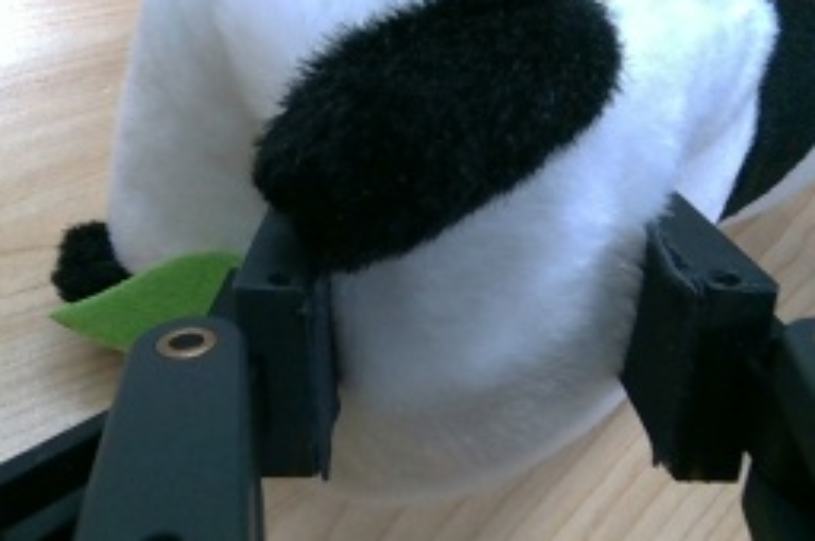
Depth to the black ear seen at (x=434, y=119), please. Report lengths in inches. 3.6
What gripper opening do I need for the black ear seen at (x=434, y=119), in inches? 1.1
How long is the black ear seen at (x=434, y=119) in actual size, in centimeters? 5.3
